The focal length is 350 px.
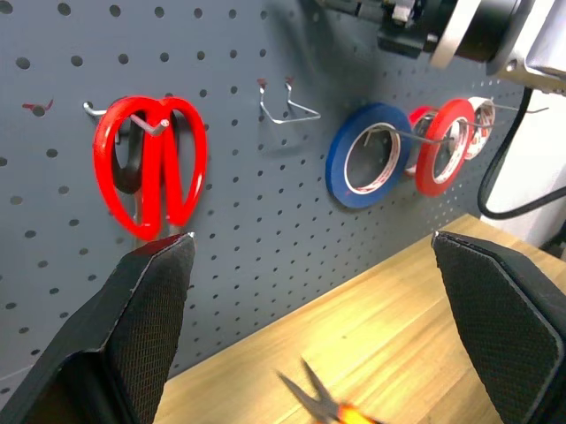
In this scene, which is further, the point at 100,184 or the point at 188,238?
the point at 100,184

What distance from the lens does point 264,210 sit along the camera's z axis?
32.9 cm

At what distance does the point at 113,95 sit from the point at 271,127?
12.0 centimetres

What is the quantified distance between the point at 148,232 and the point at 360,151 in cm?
22.9

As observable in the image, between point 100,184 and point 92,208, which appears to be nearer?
point 100,184

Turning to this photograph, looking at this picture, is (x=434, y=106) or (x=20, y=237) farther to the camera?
(x=434, y=106)

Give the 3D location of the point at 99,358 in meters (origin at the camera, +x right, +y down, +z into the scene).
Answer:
(-0.030, 0.024, 0.056)

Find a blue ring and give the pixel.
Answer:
(367, 155)

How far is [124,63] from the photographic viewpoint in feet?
0.677

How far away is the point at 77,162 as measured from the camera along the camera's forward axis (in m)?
0.212

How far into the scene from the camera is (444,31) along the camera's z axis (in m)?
0.197

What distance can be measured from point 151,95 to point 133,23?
41mm

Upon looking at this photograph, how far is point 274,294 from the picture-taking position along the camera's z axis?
0.403 metres

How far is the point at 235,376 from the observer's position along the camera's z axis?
0.364m

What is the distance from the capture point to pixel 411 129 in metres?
0.385

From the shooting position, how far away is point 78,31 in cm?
18.7

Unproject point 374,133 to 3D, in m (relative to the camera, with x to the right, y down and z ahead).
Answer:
(0.097, -0.082, 0.363)

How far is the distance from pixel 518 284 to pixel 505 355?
0.015m
